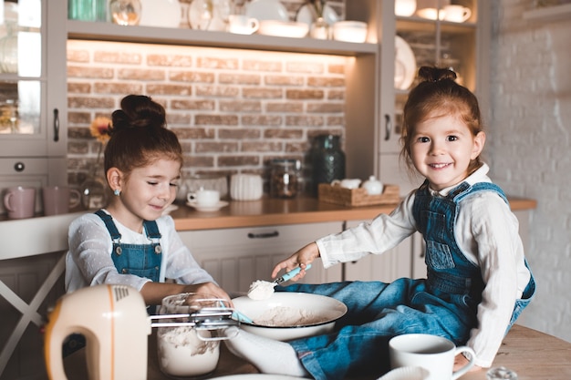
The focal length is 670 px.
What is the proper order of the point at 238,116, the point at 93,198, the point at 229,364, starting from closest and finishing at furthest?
1. the point at 229,364
2. the point at 93,198
3. the point at 238,116

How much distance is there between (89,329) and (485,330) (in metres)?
0.72

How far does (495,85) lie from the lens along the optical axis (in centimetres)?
379

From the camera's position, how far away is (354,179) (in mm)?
3693

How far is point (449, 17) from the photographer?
367 cm

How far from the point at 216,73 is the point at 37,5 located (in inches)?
38.3

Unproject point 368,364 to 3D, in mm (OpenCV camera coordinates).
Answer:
(149, 312, 1188)

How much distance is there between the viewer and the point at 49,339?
2.92 feet

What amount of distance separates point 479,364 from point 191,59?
2.57m

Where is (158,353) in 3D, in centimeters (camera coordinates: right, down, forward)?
(-22, 29, 117)

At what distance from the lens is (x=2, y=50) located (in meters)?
2.81

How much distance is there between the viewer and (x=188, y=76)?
11.2 feet

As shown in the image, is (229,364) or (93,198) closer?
(229,364)

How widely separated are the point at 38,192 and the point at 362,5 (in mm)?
1920

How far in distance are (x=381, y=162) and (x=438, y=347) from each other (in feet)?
8.12

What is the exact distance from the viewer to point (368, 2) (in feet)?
11.6

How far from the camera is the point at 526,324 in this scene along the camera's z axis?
3.63 m

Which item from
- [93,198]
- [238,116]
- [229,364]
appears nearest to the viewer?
[229,364]

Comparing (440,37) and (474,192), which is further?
(440,37)

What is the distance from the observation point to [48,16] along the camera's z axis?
9.25 ft

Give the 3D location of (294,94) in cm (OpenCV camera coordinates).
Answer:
(5, -53, 369)

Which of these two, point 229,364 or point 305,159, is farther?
point 305,159

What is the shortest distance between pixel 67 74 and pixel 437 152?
2.03 m
